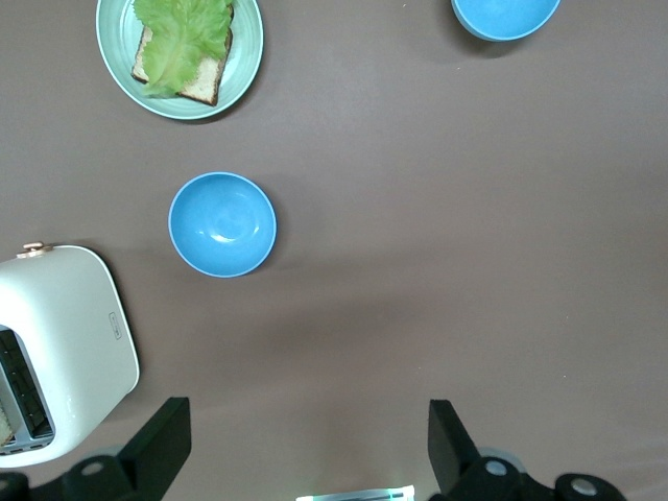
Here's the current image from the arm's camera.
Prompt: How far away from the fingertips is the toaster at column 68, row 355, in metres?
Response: The gap is 0.398 metres.

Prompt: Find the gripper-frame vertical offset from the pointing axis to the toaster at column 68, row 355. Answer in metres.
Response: It's 0.072 metres down in the gripper's frame.

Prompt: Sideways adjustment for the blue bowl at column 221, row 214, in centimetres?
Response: Approximately 14.7 centimetres to the left.

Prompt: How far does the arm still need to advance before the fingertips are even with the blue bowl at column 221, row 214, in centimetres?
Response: Approximately 39.4 centimetres.

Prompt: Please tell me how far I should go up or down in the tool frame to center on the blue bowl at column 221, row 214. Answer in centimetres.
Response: It's 8.3 centimetres up.

